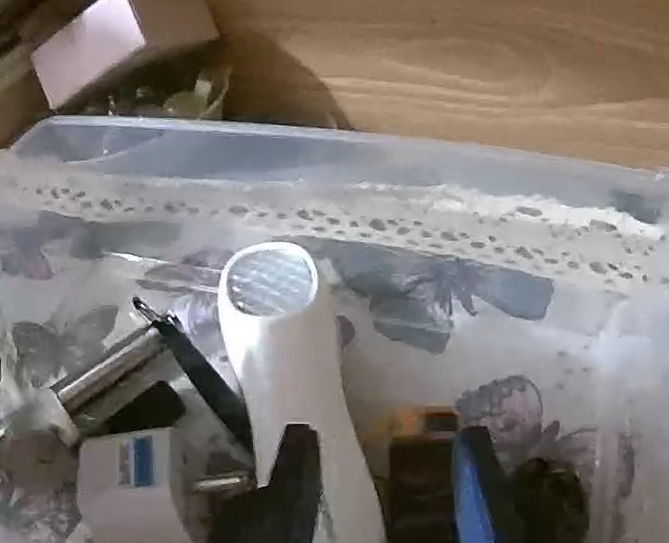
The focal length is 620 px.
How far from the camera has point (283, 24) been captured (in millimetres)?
309

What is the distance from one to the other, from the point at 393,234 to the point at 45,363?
157 mm

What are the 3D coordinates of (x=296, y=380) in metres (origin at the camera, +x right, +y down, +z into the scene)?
(-0.011, 0.032, 0.179)

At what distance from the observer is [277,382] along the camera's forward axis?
0.180m

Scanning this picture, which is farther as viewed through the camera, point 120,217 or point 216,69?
point 216,69

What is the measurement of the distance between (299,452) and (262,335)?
0.081 meters

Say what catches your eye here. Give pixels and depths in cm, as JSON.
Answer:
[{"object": "blue label", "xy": [128, 475], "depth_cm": 15.1}, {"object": "metal cylinder", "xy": [108, 378], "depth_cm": 21.1}]

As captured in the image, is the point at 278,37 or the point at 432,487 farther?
the point at 278,37

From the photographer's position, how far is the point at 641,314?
0.221 meters

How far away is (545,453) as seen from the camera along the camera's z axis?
0.185 meters

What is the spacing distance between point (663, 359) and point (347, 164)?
0.138 m

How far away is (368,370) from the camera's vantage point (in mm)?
218

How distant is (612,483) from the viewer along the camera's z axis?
175 mm

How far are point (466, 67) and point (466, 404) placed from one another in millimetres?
173

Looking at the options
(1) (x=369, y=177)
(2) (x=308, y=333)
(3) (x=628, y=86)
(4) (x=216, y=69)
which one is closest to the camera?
(2) (x=308, y=333)

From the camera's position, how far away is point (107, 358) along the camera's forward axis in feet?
0.702

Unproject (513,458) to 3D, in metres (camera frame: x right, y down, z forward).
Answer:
(0.057, 0.059, 0.185)

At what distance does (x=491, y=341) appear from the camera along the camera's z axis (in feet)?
0.729
